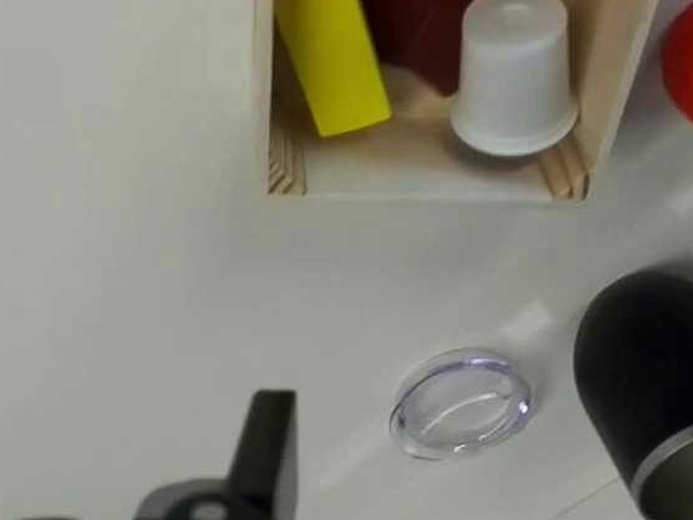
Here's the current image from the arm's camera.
Query: How far apart, point to point, are the spot at <164, 102> and the spot at <392, 130>? (Unit: m)
Result: 0.092 metres
Query: As seen in the photo, which lies farther from the camera: the spot at <537, 436> or the spot at <164, 102>?
Result: the spot at <537, 436>
Query: Estimate the distance between the camera and the spot at <67, 288>. (Unit: m)
Result: 0.424 metres
Query: Of the two, the spot at <172, 62> and the spot at <372, 283>, which is closest to the camera?
Result: the spot at <172, 62>
